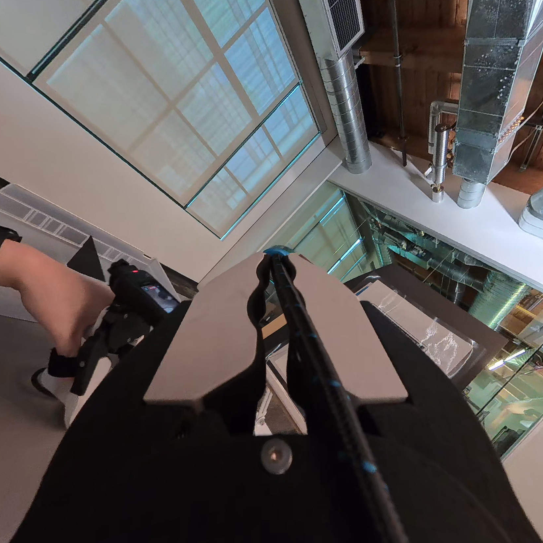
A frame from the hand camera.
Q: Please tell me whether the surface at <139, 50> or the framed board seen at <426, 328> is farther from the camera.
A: the surface at <139, 50>
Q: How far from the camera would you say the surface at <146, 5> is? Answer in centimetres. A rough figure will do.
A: 211 centimetres
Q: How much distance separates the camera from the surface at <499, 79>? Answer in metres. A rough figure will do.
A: 1.55 metres
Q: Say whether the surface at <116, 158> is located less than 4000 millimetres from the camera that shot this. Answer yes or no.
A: yes
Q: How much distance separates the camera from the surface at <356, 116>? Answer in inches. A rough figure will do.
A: 113 inches
